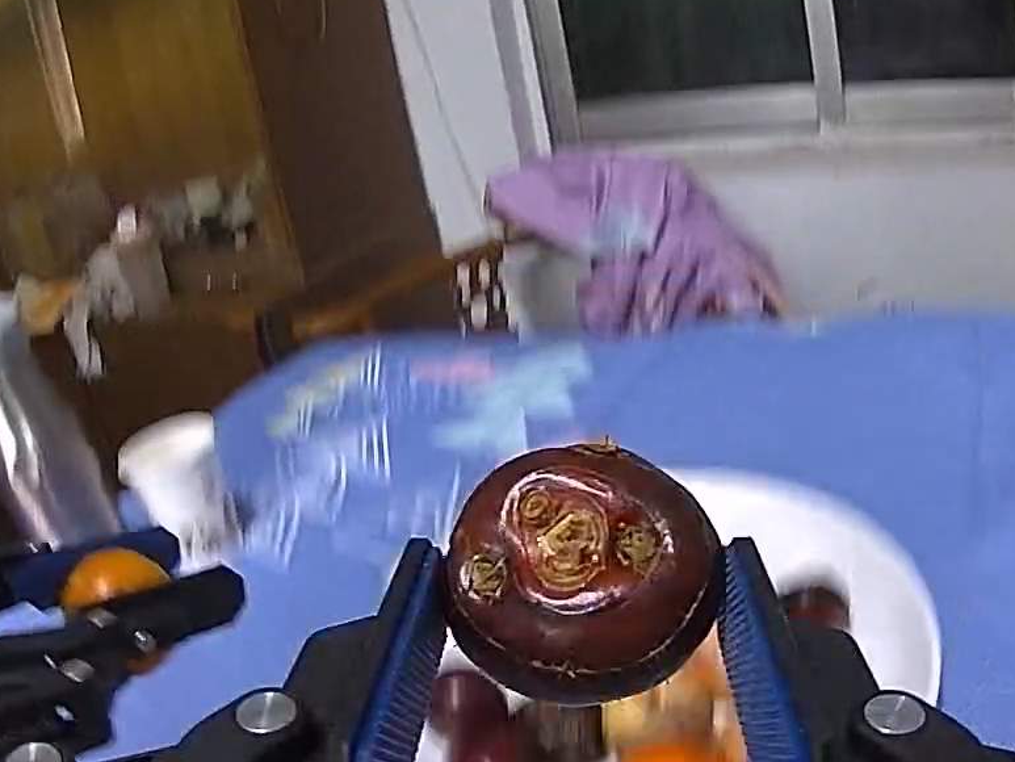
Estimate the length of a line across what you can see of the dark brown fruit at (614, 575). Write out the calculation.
Physical size ≈ 4.1 cm
Edges: (447, 575), (722, 575)
Apparent size = 722 − 447 = 275 px
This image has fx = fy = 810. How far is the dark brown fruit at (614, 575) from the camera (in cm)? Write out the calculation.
Distance from the camera = focal length × physical size / apparent size = 810 × 4.1 / 275 = 12.1 cm
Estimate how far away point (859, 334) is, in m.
0.621
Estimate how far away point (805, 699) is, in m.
0.085
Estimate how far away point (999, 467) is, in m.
0.443
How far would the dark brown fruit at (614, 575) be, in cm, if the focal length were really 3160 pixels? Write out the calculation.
Distance from the camera = focal length × physical size / apparent size = 3160 × 4.1 / 275 = 47.1 cm
